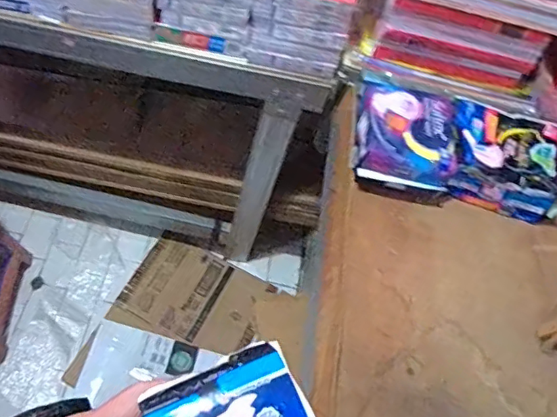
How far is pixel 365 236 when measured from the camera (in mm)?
794

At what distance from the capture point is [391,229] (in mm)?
823

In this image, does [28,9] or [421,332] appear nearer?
[421,332]

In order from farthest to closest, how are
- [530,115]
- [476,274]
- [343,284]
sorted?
1. [530,115]
2. [476,274]
3. [343,284]

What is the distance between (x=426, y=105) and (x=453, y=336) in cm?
36.6

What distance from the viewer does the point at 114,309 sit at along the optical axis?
4.678ft

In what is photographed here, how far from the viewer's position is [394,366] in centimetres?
71.5

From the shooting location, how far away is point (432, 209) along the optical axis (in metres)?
0.870

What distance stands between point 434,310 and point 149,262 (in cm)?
97.0

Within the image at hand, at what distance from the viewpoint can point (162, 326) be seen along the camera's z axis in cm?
143.4

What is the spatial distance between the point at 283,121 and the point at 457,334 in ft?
1.697

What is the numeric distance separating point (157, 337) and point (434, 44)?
101.8cm

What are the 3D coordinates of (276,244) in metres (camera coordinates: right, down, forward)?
(-0.013, 0.114, 1.594)

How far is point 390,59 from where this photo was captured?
904mm

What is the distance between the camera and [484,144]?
0.863 m

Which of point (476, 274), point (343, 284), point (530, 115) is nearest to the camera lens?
point (343, 284)

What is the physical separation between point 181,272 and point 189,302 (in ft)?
0.325

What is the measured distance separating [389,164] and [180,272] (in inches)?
34.89

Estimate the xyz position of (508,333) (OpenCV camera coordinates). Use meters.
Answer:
(0.317, 0.177, 0.784)

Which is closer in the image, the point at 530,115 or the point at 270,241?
the point at 530,115

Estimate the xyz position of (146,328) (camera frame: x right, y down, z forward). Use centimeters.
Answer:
(-38.0, 34.5, 142.5)

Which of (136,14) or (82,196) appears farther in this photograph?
(82,196)

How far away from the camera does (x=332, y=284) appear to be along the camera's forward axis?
746 mm
